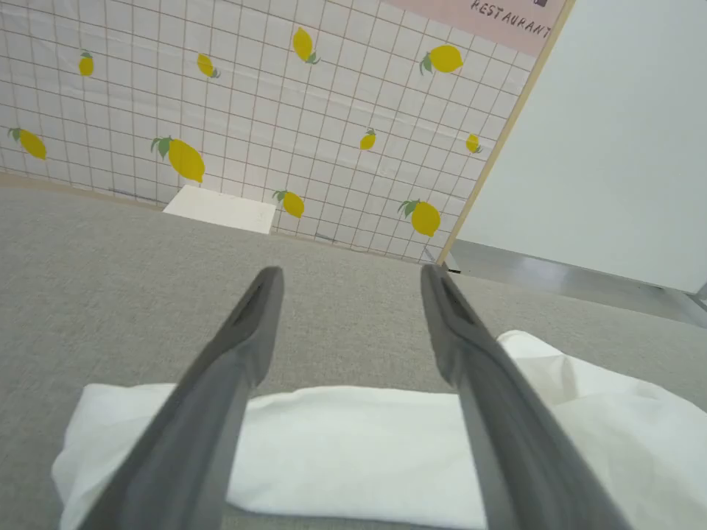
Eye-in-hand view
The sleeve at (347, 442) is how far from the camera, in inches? Roughly 8.2 in.
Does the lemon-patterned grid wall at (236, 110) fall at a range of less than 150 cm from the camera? Yes
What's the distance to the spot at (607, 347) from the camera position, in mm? It's roughly 385 mm from the lens.
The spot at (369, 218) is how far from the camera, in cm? I'd say 91.6 cm.
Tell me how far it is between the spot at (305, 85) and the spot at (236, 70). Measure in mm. That's roughly 140 mm.
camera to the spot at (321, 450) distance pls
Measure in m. About 0.199 m.
